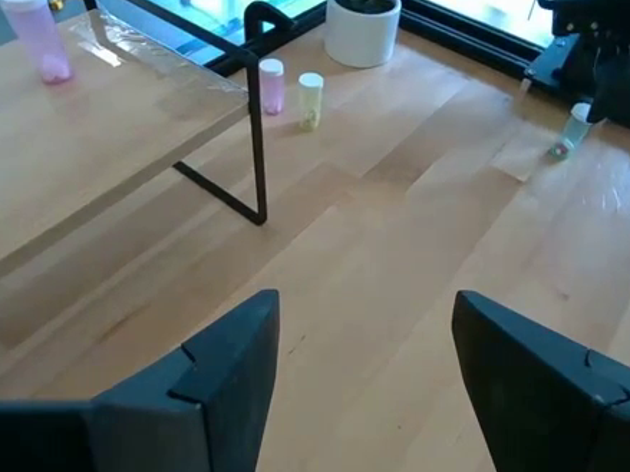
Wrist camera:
Question: Please tell me the depth of pixel (566, 116) as seen from the camera. I need it in centimetres. Number only.
Answer: 59.6

Question: Is pixel (587, 26) less than 30 cm away from where the picture was taken?
Answer: No

Question: Tell me if pixel (426, 225) is farther away than pixel (342, 342).
Answer: Yes

Question: Is pixel (412, 7) more than 57 cm from where the picture was taken?
Answer: Yes

